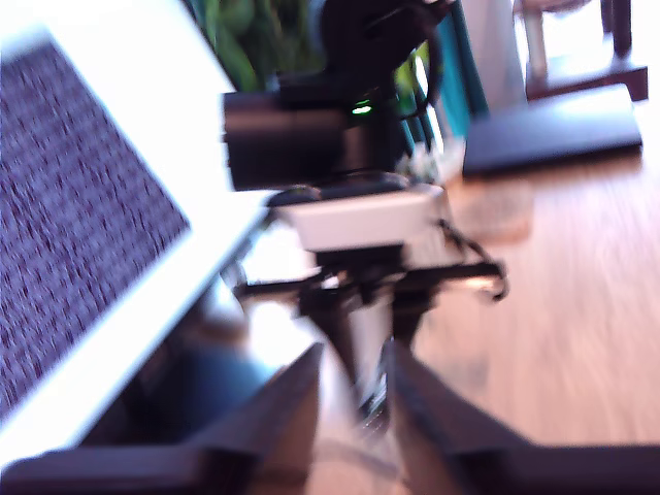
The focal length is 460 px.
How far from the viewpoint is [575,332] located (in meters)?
0.478

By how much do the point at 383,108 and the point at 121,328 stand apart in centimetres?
30.3

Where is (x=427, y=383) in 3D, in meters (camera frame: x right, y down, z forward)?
(0.019, 0.028, 0.104)

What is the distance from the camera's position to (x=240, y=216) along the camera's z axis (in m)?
0.579

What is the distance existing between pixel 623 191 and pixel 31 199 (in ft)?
2.230

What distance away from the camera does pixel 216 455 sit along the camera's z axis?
6.0 centimetres

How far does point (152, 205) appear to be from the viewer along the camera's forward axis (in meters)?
0.480

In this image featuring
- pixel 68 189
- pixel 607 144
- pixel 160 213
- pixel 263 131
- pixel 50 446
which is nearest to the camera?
pixel 263 131

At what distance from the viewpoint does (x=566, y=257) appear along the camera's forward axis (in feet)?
1.887

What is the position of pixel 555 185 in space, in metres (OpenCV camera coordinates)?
(0.330, -0.112, 0.724)

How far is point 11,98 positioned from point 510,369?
525 mm

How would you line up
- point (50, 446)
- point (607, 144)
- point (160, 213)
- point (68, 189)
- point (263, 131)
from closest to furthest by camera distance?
1. point (263, 131)
2. point (50, 446)
3. point (68, 189)
4. point (160, 213)
5. point (607, 144)

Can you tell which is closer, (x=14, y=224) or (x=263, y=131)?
(x=263, y=131)

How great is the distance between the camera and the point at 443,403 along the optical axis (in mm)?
94

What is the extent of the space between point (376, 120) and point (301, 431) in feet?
0.699

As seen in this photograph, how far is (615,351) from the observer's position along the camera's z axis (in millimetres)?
438

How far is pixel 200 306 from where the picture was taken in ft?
1.627

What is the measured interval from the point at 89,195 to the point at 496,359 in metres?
0.434

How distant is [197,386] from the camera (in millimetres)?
501

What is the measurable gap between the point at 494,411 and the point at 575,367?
8.8cm

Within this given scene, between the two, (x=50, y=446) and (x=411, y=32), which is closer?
(x=411, y=32)

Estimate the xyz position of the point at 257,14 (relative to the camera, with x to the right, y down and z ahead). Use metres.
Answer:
(-0.121, -0.348, 0.672)
